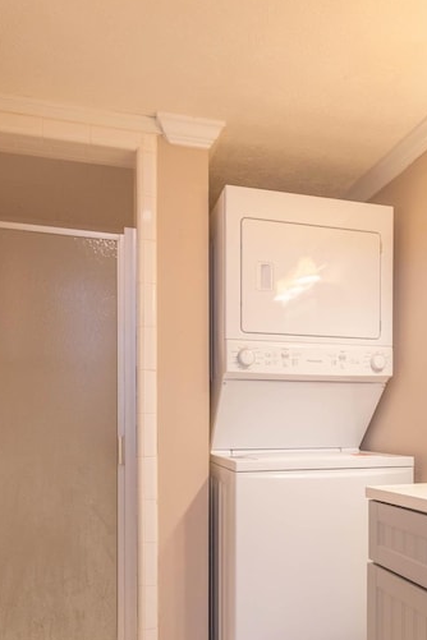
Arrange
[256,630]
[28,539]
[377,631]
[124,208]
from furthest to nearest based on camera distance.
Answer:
[124,208] → [28,539] → [256,630] → [377,631]

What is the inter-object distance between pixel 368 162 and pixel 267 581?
1849mm

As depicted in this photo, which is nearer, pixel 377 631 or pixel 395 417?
pixel 377 631

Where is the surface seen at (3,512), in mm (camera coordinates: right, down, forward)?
(-843, 785, 1921)

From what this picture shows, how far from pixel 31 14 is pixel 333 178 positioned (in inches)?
55.1

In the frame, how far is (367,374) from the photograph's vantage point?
2024 millimetres

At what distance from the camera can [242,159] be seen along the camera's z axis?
2366 mm

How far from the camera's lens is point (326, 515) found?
1.69 metres

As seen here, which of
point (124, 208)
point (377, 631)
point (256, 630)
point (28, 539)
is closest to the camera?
point (377, 631)

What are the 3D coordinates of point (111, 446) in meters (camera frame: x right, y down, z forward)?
(-0.43, 0.55, 2.06)

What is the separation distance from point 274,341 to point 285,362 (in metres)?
0.09

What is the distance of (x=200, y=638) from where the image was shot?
1.75 meters

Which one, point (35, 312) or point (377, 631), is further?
point (35, 312)

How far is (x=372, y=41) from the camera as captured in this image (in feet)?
5.41

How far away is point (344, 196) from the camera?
8.70ft

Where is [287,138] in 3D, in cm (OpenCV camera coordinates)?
(31, -71, 220)

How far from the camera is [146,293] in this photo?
198 cm

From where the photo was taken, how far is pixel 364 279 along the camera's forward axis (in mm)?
2106

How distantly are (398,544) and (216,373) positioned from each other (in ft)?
3.44

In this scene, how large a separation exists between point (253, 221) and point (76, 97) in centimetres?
75

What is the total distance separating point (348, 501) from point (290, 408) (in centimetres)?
49

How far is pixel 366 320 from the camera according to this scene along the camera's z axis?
81.4 inches

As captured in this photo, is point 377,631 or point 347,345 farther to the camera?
point 347,345
